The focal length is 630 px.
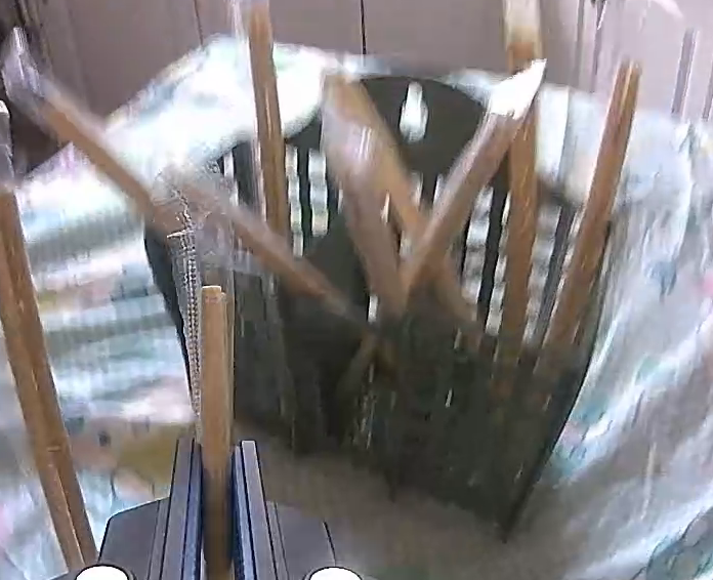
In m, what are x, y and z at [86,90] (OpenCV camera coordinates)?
(-0.712, -0.553, 1.538)

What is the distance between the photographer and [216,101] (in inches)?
24.53

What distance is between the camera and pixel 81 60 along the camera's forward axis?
148.2cm

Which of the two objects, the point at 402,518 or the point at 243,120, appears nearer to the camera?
the point at 402,518

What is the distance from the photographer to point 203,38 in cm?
149.9

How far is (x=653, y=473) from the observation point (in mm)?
289

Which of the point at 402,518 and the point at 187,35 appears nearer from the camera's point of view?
the point at 402,518

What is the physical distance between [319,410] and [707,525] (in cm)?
20.6

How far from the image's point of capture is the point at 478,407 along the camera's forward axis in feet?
0.759

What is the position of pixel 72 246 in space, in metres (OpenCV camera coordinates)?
(-0.209, -0.034, 0.432)

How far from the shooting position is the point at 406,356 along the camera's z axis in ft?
0.763

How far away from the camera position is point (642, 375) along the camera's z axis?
1.111 feet

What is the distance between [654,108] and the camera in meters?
1.029

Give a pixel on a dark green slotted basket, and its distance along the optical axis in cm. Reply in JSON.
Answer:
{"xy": [407, 420], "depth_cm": 25.7}

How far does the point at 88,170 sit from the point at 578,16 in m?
1.144

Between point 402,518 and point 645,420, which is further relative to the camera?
point 645,420

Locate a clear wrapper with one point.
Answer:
(215, 351)

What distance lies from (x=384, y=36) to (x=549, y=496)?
4.884ft

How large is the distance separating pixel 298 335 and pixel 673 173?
41.5 centimetres
